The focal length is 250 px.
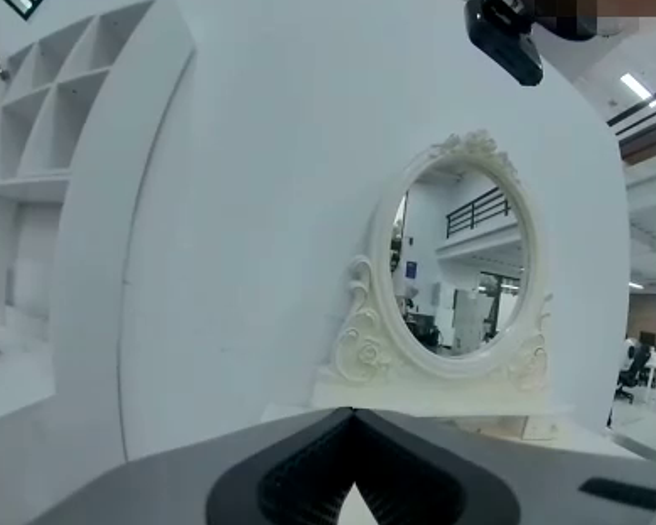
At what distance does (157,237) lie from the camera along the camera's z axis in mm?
695

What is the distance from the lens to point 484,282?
665 millimetres

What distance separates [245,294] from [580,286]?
3.551 feet

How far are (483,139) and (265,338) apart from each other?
836 mm

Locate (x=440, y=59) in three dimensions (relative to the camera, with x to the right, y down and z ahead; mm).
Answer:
(370, -716, 717)

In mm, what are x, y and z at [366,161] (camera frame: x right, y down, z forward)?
(104, -283, 685)

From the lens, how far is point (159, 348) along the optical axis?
66.4 cm

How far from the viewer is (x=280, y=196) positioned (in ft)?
2.254

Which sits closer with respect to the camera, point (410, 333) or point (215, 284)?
point (410, 333)

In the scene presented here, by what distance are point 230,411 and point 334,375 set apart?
0.331 m

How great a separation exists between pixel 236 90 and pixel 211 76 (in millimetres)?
130

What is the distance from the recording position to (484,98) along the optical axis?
0.699 meters

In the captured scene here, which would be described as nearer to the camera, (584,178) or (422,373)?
(422,373)

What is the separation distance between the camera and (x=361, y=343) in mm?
601

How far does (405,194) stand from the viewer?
25.48 inches

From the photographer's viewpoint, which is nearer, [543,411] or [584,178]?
[543,411]

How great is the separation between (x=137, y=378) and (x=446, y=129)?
121.7 cm

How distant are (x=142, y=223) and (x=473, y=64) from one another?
4.005 feet

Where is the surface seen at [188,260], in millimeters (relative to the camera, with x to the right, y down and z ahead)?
(-394, -9, 684)

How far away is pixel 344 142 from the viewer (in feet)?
2.273

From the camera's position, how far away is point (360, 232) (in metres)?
0.667
